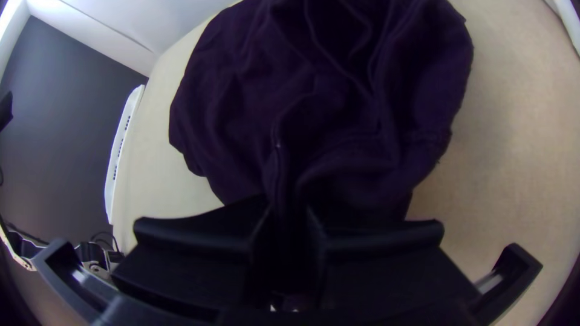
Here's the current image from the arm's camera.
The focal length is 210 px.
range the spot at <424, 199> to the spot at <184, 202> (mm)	250
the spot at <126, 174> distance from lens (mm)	476
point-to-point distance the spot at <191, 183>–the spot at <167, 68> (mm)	412
